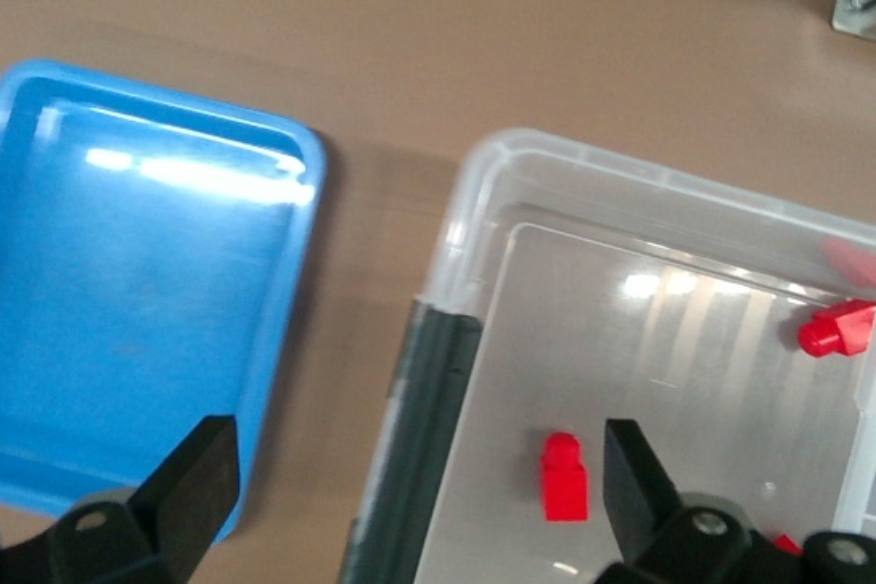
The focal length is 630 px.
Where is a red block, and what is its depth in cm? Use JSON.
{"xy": [563, 473], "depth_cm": 44.1}
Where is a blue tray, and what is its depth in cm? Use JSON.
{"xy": [135, 224], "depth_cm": 49.2}
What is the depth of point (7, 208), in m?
0.488
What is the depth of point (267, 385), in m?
0.461
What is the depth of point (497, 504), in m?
0.478
